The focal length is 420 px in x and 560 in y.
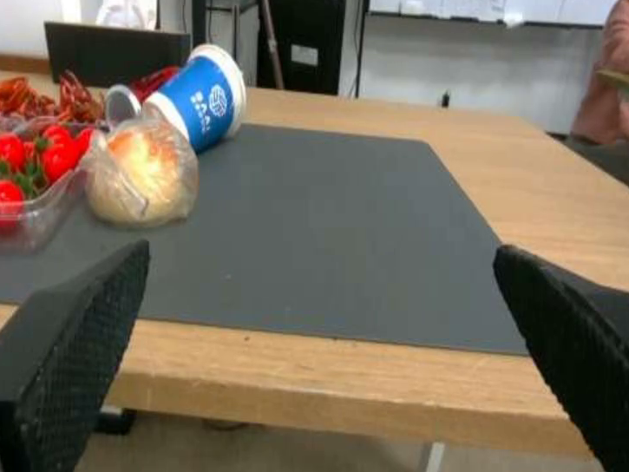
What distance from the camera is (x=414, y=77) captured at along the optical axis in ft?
9.345

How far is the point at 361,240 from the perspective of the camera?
1.110 ft

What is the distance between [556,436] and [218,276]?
20.3 centimetres

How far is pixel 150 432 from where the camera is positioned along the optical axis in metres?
1.087

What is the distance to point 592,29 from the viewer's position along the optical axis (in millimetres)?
2582

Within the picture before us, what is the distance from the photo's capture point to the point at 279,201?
0.383 meters

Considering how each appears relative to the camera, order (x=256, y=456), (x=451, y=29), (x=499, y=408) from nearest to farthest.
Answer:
(x=499, y=408), (x=256, y=456), (x=451, y=29)

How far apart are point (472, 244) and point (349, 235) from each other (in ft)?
0.328

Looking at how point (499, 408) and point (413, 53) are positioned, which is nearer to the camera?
point (499, 408)

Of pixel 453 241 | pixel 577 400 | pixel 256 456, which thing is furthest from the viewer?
pixel 256 456

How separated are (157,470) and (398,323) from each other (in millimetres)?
956

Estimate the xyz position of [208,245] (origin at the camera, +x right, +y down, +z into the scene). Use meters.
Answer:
(-0.080, 0.006, 0.312)

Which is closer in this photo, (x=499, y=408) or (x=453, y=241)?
(x=499, y=408)

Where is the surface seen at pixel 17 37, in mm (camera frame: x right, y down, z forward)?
(-544, -273, 725)

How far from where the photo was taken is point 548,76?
2.875m

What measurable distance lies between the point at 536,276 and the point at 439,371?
0.133 metres

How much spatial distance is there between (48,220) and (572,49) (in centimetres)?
326.1

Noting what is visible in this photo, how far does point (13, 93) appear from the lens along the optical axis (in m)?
0.503

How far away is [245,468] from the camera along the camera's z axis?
1050mm

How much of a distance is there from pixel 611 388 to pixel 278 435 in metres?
1.138

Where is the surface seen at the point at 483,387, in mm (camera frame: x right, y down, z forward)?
(87, 59, 224)

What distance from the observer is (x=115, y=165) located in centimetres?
30.6

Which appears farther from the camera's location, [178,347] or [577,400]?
[178,347]
